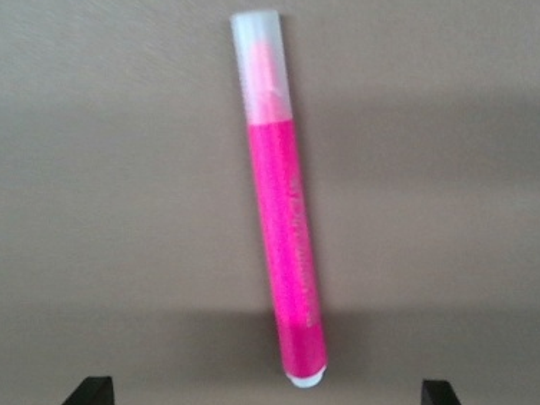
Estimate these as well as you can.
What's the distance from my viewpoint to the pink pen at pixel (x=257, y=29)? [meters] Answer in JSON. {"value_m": 0.178}
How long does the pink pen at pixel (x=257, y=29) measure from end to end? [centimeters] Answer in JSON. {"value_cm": 13.1}
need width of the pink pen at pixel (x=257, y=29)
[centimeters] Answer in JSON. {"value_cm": 1.5}
